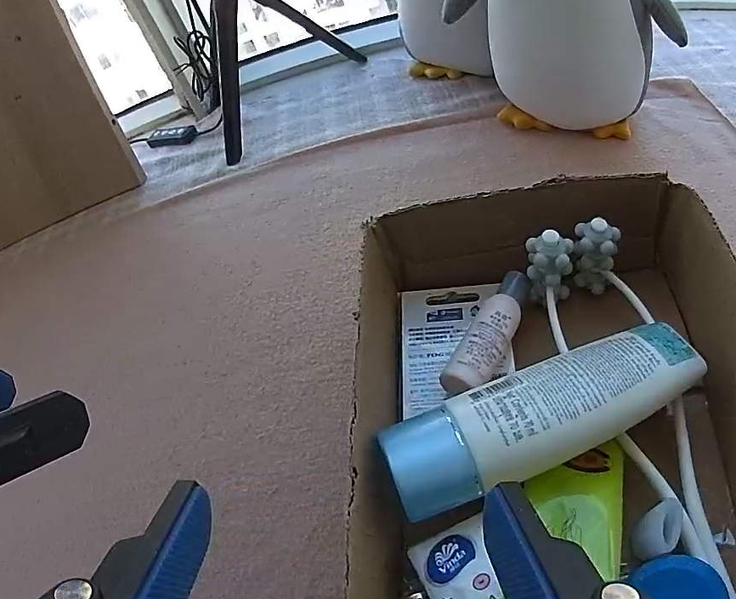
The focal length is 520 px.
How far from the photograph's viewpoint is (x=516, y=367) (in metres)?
0.255

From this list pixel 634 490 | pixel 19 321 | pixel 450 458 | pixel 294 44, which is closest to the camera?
pixel 450 458

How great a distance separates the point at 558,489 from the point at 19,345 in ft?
1.474

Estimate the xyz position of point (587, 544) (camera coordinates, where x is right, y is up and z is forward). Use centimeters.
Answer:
(8.1, -8.7, 16.4)

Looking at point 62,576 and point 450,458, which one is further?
point 62,576

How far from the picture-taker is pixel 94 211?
1.667 feet

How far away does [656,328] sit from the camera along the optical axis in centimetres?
21.0

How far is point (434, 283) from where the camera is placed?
0.293 m

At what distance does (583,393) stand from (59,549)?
30.7 cm

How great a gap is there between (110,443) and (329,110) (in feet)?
1.177

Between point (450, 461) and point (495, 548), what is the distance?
79mm

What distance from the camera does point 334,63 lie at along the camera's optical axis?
559mm

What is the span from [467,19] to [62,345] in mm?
434

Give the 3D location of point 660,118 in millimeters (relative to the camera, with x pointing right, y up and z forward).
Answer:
(237, 151, 361)

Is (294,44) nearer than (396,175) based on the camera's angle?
No

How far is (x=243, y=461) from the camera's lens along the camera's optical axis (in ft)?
0.880

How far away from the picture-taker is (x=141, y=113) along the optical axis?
1.960ft

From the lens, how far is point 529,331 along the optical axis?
0.874 ft

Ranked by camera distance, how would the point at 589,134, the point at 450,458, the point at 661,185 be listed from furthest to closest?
the point at 589,134
the point at 661,185
the point at 450,458

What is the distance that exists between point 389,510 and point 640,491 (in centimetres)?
11.3

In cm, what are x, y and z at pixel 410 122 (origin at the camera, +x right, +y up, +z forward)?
(3.7, 14.9, 42.6)

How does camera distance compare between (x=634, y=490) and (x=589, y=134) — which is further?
(x=589, y=134)

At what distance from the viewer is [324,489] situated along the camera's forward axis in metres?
0.246
